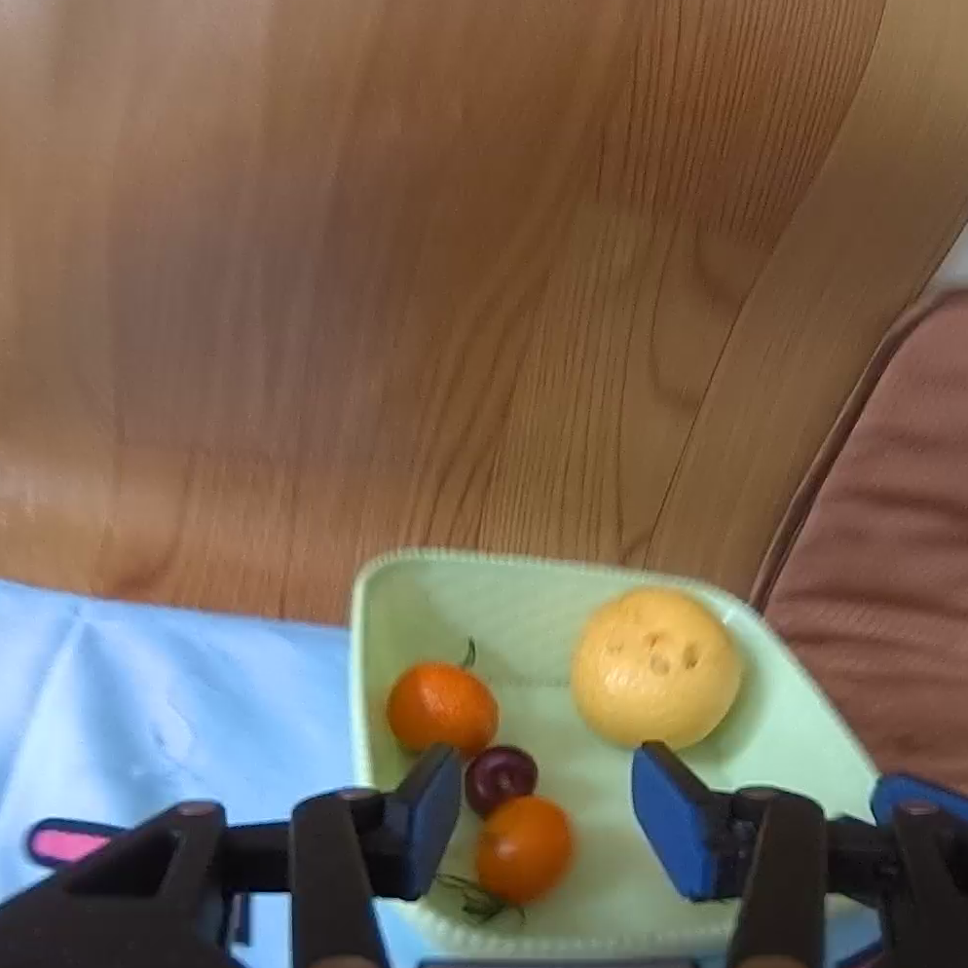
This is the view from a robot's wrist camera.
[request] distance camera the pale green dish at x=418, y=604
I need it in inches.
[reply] 10.9 inches
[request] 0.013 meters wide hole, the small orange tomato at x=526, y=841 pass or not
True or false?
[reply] False
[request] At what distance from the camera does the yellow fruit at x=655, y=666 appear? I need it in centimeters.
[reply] 26.3 centimeters
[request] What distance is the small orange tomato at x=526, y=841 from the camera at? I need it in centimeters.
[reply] 20.6 centimeters
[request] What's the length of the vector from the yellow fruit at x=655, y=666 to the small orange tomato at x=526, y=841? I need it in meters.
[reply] 0.086 meters
